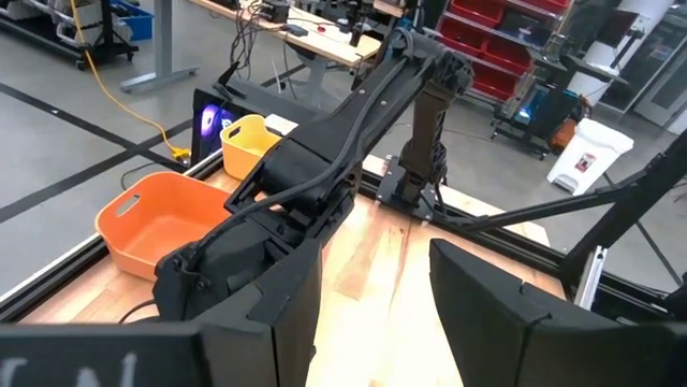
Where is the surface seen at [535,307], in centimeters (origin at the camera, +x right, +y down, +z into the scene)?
(3.5, 2.1, 6.4)

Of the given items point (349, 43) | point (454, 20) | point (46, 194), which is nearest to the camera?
point (46, 194)

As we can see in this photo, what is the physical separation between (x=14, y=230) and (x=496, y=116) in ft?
12.931

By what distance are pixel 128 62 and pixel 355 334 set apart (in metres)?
3.056

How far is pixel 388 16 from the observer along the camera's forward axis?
11.843 ft

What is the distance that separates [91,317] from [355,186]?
13.83 inches

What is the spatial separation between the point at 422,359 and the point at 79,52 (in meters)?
2.946

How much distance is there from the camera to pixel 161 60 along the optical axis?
2551 millimetres

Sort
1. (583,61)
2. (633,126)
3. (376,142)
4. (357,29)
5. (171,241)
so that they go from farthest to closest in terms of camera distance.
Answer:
(633,126), (583,61), (357,29), (171,241), (376,142)

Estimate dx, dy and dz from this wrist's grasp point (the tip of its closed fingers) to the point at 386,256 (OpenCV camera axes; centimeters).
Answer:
(6.2, 8.7, 51.0)

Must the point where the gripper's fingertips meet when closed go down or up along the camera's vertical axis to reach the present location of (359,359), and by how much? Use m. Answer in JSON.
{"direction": "down", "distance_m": 0.192}

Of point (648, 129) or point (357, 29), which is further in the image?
point (648, 129)

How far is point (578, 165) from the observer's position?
3121mm

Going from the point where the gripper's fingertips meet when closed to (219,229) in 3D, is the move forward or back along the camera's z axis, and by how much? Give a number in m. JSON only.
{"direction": "forward", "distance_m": 0.125}

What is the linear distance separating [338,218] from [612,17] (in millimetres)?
4221

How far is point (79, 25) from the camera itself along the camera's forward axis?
2.210 metres

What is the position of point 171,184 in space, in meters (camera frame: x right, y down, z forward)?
(-0.257, -0.018, 0.508)

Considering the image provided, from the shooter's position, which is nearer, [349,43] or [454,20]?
[349,43]

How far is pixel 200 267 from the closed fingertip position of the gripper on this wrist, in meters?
0.158

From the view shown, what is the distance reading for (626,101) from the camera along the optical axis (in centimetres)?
460.1

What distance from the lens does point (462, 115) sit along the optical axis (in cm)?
406.4

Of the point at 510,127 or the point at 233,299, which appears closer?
the point at 233,299

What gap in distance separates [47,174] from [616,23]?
4480mm

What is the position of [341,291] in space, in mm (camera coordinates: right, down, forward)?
(-7, 145, 528)

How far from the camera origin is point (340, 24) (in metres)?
2.288

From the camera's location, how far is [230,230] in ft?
0.788

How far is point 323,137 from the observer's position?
0.919 ft
